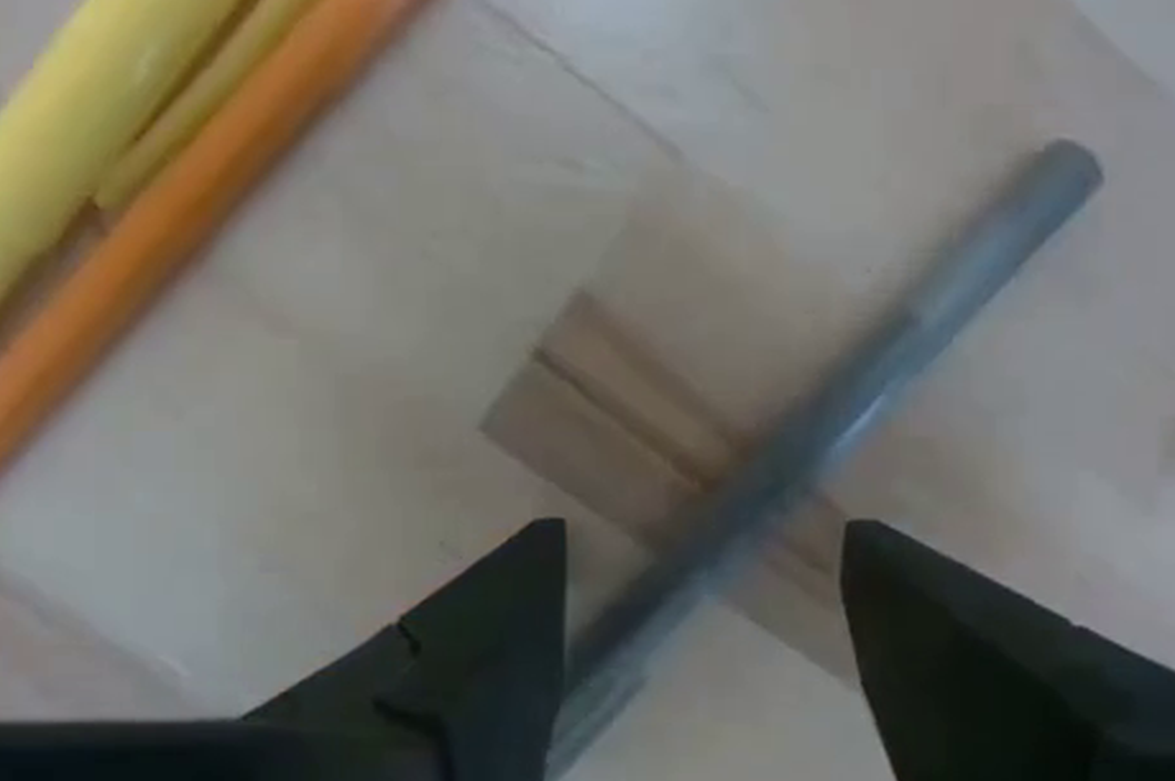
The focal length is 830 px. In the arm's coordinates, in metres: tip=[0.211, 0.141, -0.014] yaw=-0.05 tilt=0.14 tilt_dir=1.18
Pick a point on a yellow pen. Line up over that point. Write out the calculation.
Yellow pen: at (39, 123)
Going straight down, the gripper lands at: (704, 546)
Offset right in the image ≈ -0.078 m
Offset up in the image ≈ 0.053 m
Image right, in the arm's axes = (cos(yaw), sin(yaw)) = (cos(-0.05), sin(-0.05)) = (0.999, -0.050)
Image up, in the arm's axes = (-sin(yaw), cos(yaw)) = (0.050, 0.999)
Move = offset right × image right + offset up × image up = -0.078 × (0.999, -0.050) + 0.053 × (0.050, 0.999) = (-0.075, 0.057) m
New position = tip + move = (0.211, 0.141) + (-0.075, 0.057) = (0.136, 0.198) m
Distance to move = √((-0.075)² + 0.057²) = 0.094 m
Lined up already (within 0.02 m)? 0.094 ≥ 0.02, so no
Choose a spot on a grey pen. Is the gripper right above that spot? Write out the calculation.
Grey pen: at (856, 407)
Going straight down, the gripper lands at: (704, 546)
Offset right in the image ≈ 0.020 m
Offset up in the image ≈ 0.019 m
Image right, in the arm's axes = (cos(yaw), sin(yaw)) = (cos(-0.05), sin(-0.05)) = (0.999, -0.050)
Image up, in the arm's axes = (-sin(yaw), cos(yaw)) = (0.050, 0.999)
Move = offset right × image right + offset up × image up = 0.020 × (0.999, -0.050) + 0.019 × (0.050, 0.999) = (0.021, 0.018) m
New position = tip + move = (0.211, 0.141) + (0.021, 0.018) = (0.232, 0.159) m
Distance to move = √(0.021² + 0.018²) = 0.028 m
Lined up (within 0.02 m)? 0.028 ≥ 0.02, so no
